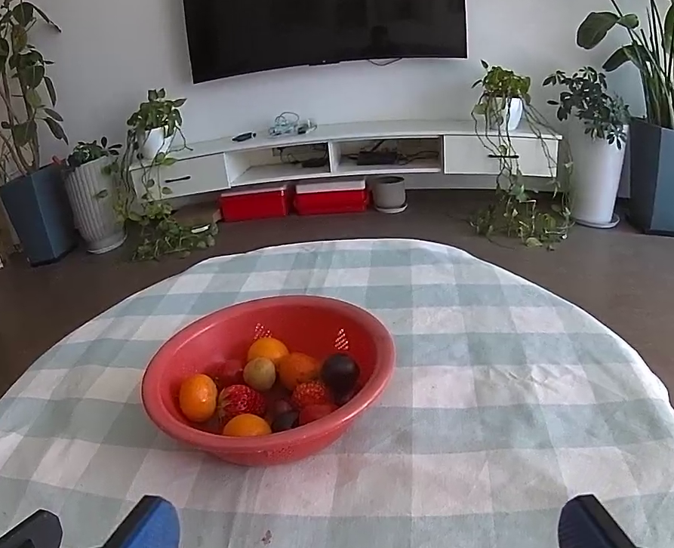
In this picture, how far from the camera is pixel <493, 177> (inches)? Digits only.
93.2

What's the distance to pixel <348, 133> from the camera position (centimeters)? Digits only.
205.0

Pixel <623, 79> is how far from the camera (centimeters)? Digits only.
191.2

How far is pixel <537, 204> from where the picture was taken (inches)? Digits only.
77.6

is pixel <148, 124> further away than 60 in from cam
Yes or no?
yes

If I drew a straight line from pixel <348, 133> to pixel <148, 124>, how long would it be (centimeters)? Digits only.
96.7

